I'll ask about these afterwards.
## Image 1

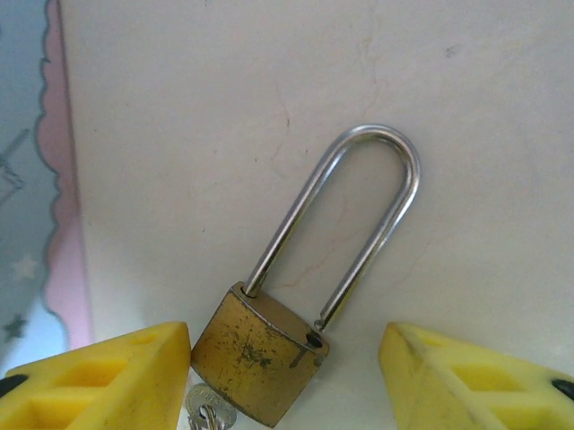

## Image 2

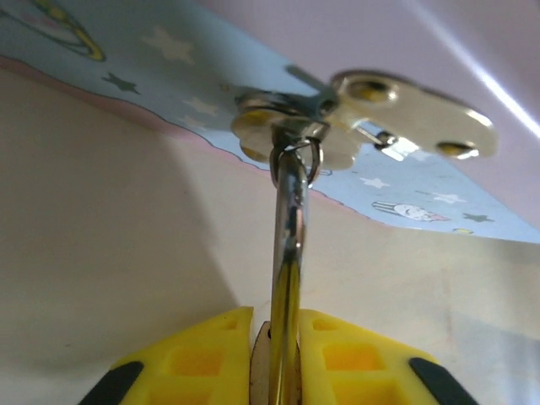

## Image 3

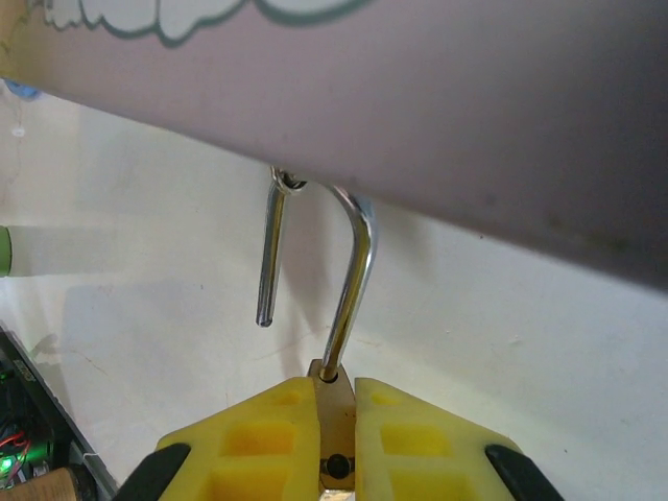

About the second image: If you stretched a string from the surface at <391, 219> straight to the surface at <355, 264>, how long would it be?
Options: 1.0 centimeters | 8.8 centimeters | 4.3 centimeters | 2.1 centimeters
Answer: 2.1 centimeters
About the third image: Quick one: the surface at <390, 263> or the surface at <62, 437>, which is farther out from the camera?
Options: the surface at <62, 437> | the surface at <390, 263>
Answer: the surface at <62, 437>
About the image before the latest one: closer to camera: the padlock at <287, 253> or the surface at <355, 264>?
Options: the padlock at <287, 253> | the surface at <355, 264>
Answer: the padlock at <287, 253>
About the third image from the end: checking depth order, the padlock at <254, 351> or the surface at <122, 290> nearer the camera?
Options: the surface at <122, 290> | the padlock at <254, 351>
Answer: the padlock at <254, 351>
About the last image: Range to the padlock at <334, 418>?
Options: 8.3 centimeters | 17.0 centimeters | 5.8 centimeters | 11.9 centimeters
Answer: 8.3 centimeters
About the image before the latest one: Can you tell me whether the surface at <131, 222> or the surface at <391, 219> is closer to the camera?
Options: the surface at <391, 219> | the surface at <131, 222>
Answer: the surface at <131, 222>
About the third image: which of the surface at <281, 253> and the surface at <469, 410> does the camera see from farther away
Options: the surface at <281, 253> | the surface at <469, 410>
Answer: the surface at <281, 253>
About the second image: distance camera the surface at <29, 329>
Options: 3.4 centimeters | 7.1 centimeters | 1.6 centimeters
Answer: 7.1 centimeters
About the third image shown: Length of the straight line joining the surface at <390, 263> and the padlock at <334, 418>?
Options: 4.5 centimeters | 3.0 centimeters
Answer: 4.5 centimeters
